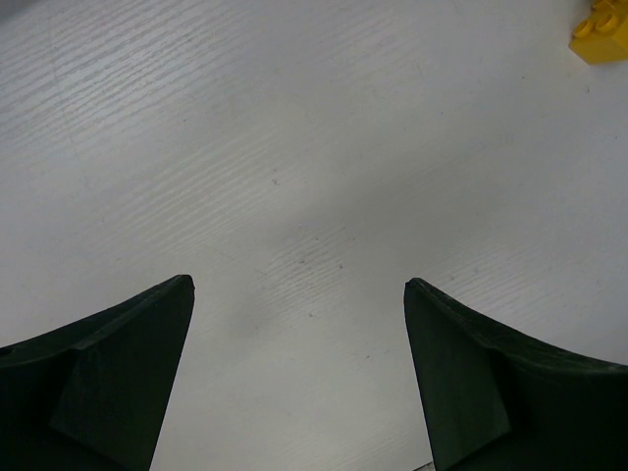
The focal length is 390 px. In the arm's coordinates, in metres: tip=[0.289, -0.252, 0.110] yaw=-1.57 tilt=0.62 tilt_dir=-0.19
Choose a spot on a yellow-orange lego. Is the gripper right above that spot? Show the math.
Yellow-orange lego: pixel (601, 38)
Where the gripper would land: (280, 230)
Gap right in the picture ≈ 0.166 m
Gap up in the picture ≈ 0.107 m
Picture right, in the arm's axes = (cos(yaw), sin(yaw)) = (cos(-1.57), sin(-1.57)) = (0.001, -1.000)
Picture up, in the arm's axes = (-sin(yaw), cos(yaw)) = (1.000, 0.001)
Move = gap right · picture right + gap up · picture up = 0.166 · (0.001, -1.000) + 0.107 · (1.000, 0.001) = (0.107, -0.166) m
Goal = tip + move = (0.289, -0.252) + (0.107, -0.166) = (0.396, -0.418) m
Distance to move = √(0.107² + (-0.166)²) = 0.197 m
Lined up (within 0.02 m)? 0.197 ≥ 0.02, so no
